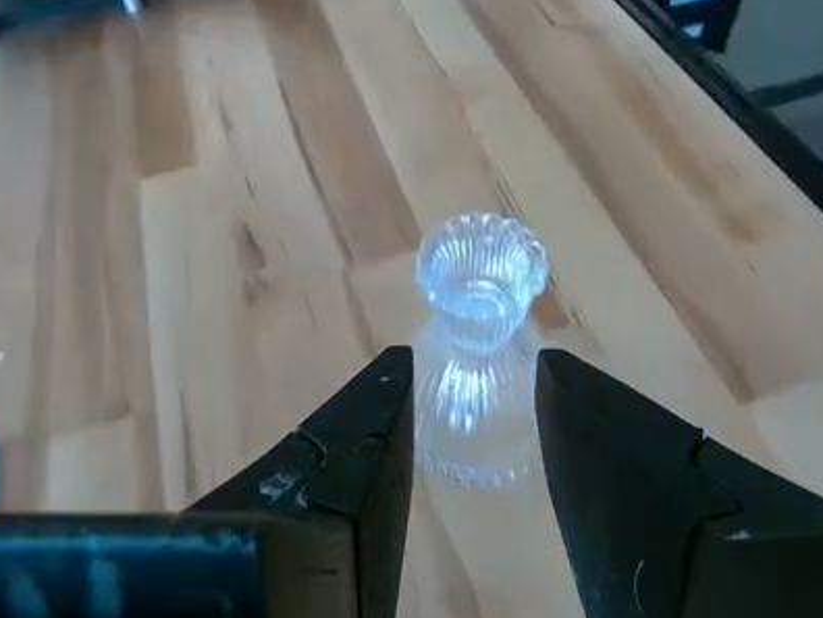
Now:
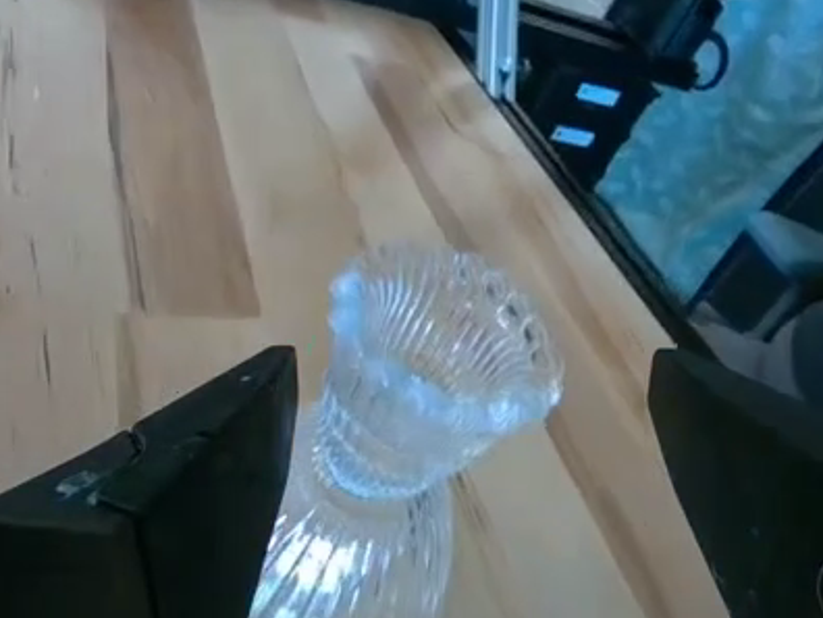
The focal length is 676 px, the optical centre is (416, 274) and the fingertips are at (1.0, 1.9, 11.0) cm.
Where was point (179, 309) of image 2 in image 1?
[375, 257]
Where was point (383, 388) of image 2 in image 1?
[457, 311]
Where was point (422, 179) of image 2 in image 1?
[529, 88]
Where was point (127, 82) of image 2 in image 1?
[298, 98]
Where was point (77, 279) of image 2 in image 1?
[311, 254]
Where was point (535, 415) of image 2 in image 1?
[541, 288]
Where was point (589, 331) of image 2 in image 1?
[687, 179]
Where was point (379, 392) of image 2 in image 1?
[456, 313]
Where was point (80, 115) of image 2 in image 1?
[276, 140]
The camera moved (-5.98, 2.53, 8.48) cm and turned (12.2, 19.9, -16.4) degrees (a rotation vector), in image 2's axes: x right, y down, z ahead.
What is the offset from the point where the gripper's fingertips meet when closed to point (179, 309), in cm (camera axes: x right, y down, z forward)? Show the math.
Same point in image 1: (375, 257)
Lens distortion: small
Without the rotation = (375, 257) rotated by (-12.2, -19.9, 16.4) degrees = (109, 358)
Disparity in x = 109 - 179 = -70 px
Pixels from centre = 109 - 416 = -307 px
Depth = (focal length · move right - pixels from centre · move ahead) / disparity = (676 · (-5.98) - (-307) · 8.48) / (-70) = (-4042.48 - (-2603.36)) / (-70) = -1439.12 / (-70) = 20.6 cm
Right of the camera = (x - centre x) · depth / focal length = (179 - 416) · 20.6 / 676 = -7.2 cm
Down from the camera = (y - centre y) · depth / focal length = (309 - 274) · 20.6 / 676 = 1.1 cm
Offset = (right, down, depth) - fingertips = (-7.2, 1.1, 20.6) - (1.0, 1.9, 11.0) = (-8.2, -0.8, 9.6) cm
Between the fingers? no
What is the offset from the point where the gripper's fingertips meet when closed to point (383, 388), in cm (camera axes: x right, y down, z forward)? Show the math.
Same point in image 1: (457, 311)
Lens distortion: small
Without the rotation = (457, 311) rotated by (-12.2, -19.9, 16.4) degrees = (181, 439)
Disparity in x = 181 - 383 = -202 px
Pixels from centre = 181 - 416 = -235 px
Depth = (focal length · move right - pixels from centre · move ahead) / disparity = (676 · (-5.98) - (-235) · 8.48) / (-202) = (-4042.48 - (-1992.8)) / (-202) = -2049.68 / (-202) = 10.1 cm
Right of the camera = (x - centre x) · depth / focal length = (383 - 416) · 10.1 / 676 = -0.5 cm
Down from the camera = (y - centre y) · depth / focal length = (388 - 274) · 10.1 / 676 = 1.7 cm
Offset = (right, down, depth) - fingertips = (-0.5, 1.7, 10.1) - (1.0, 1.9, 11.0) = (-1.5, -0.2, -0.9) cm
Between the fingers? yes
